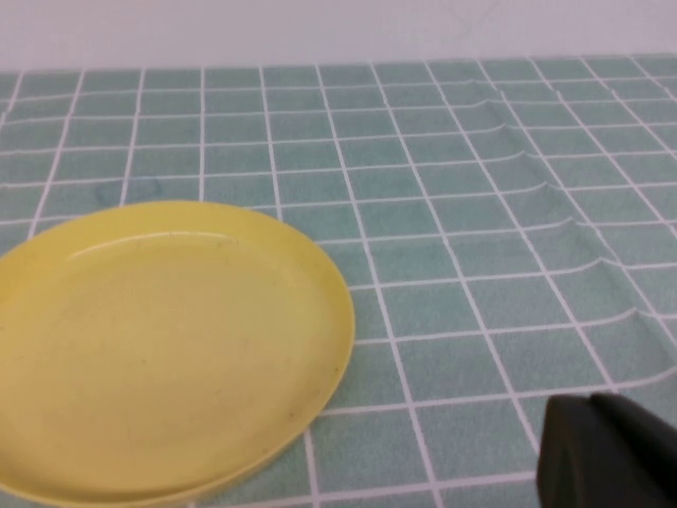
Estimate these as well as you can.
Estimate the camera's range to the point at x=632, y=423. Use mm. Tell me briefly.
99 millimetres.

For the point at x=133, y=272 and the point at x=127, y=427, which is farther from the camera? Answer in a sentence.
The farther one is the point at x=133, y=272.

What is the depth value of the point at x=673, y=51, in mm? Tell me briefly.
Close to 565 millimetres.

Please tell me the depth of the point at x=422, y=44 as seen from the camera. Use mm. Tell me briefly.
Around 523 millimetres.

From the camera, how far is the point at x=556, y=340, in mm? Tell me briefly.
Estimated at 313 millimetres.

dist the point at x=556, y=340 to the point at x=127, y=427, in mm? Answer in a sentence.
My estimate is 202 millimetres.

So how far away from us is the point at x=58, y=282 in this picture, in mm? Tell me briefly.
Looks like 326 millimetres.

